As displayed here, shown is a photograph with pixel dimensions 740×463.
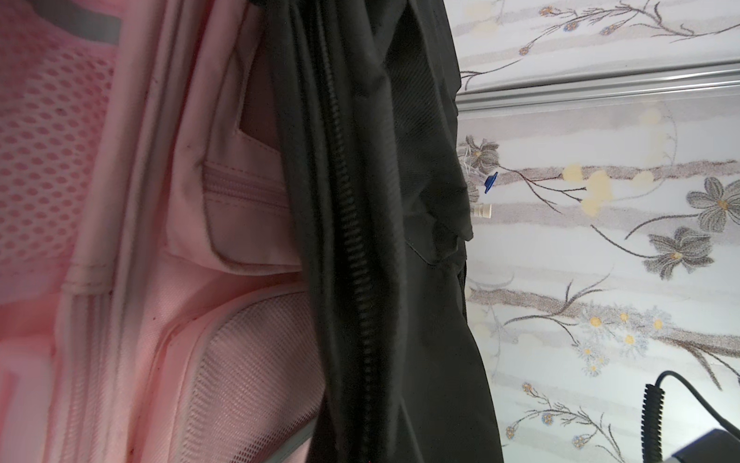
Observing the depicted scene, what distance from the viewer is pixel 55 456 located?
91mm

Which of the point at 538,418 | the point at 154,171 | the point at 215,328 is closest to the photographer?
the point at 154,171

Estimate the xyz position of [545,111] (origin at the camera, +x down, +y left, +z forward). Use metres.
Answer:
(-0.247, -0.385, 0.668)

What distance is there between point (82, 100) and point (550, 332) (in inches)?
30.20

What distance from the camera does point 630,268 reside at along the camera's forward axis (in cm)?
59.8

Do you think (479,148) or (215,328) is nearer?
(215,328)

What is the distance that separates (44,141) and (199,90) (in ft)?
0.142

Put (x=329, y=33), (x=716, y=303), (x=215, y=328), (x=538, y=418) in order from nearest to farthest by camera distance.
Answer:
(x=329, y=33) → (x=215, y=328) → (x=716, y=303) → (x=538, y=418)

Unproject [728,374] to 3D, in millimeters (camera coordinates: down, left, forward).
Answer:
(231, -619, 535)

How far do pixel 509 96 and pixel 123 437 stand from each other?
0.774 meters

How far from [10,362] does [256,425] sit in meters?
0.108

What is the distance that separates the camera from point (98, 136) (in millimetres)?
94

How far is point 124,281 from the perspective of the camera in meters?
0.099

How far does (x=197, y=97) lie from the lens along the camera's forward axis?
10.8 cm

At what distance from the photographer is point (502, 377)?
69.9 centimetres

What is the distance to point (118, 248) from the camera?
0.318 feet

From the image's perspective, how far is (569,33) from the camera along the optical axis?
1.646ft

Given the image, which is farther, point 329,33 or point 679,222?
point 679,222

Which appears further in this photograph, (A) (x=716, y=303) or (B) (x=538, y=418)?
(B) (x=538, y=418)

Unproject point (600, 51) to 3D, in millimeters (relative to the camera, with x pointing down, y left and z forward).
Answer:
(-301, -411, 538)

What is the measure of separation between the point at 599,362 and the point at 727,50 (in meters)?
0.559

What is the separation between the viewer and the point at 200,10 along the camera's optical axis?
0.102 meters
